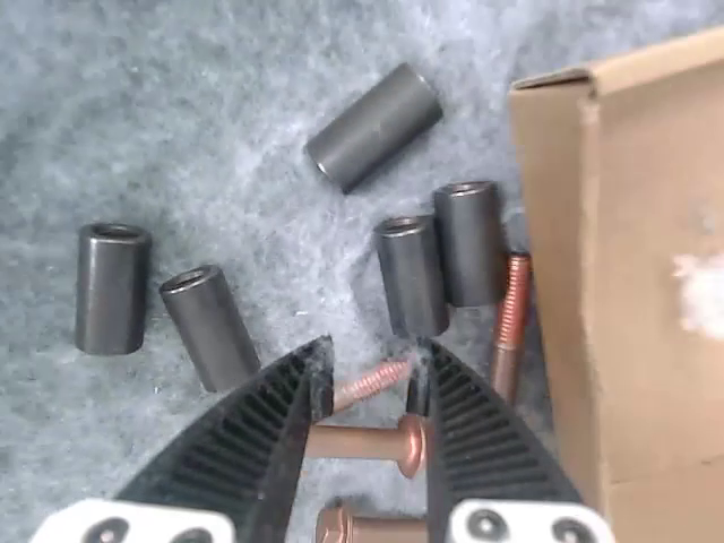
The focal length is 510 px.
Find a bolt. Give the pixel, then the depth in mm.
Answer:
(352,439), 156 mm

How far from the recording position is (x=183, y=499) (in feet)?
0.26

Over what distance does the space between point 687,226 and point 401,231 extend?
3.57 inches

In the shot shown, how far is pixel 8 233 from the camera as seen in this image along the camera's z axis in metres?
0.14

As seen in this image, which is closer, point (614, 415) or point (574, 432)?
point (574, 432)

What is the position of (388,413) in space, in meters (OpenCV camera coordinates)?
(0.005, 0.047, 0.171)

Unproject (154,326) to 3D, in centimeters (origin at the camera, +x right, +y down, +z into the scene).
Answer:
(-6.7, 1.6, 15.5)

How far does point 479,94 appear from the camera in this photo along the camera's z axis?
5.64 inches

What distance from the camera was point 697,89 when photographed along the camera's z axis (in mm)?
146

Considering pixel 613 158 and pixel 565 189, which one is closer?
pixel 565 189

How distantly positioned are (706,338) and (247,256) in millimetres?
152

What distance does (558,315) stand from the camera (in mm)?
138

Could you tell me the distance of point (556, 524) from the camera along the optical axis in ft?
0.25

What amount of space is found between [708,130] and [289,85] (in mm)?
122

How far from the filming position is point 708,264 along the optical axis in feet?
0.53

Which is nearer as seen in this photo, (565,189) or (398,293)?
(565,189)

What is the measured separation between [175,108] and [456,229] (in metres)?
0.08

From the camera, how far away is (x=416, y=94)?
13.2 centimetres
